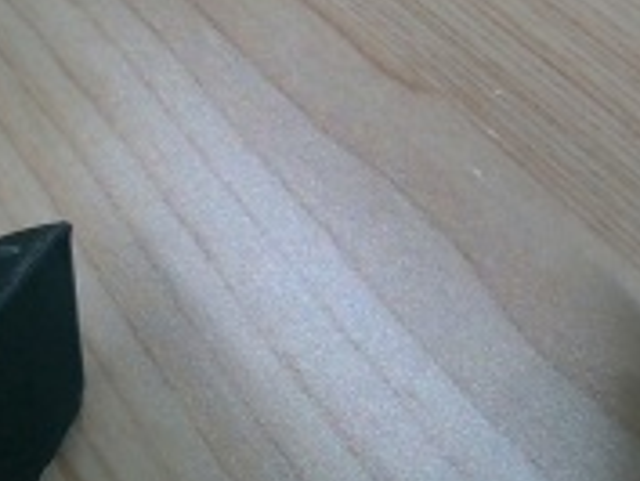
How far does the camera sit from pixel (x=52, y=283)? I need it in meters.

0.081 metres

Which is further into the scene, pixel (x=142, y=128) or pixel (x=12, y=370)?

pixel (x=142, y=128)

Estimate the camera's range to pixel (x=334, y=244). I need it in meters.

0.112 metres

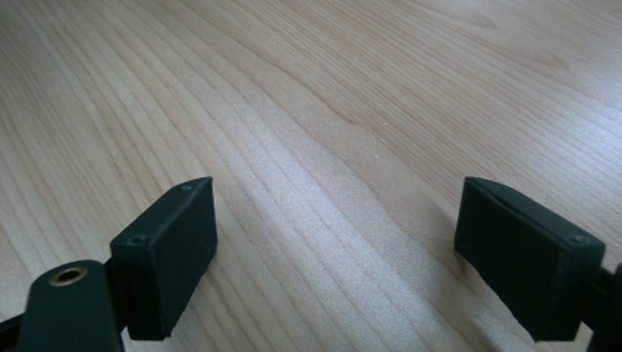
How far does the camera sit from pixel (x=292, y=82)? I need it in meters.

0.136 metres

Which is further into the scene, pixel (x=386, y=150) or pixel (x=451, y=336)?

pixel (x=386, y=150)

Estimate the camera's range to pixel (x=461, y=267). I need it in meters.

0.098 metres

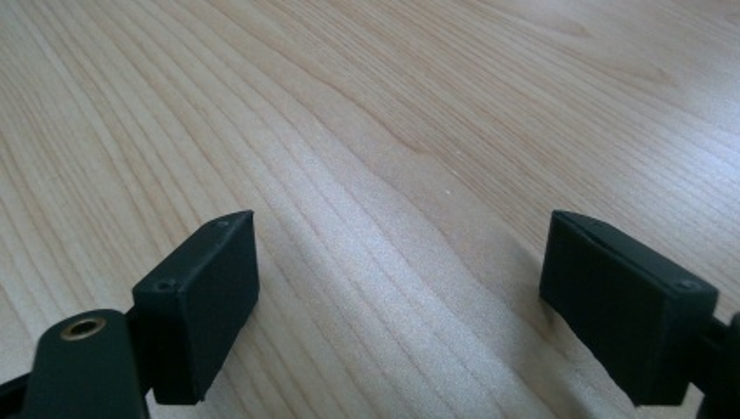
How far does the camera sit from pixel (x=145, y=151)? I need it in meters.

0.125 metres

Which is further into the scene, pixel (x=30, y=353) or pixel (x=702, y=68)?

pixel (x=702, y=68)

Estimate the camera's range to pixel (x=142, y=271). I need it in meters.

0.105 metres

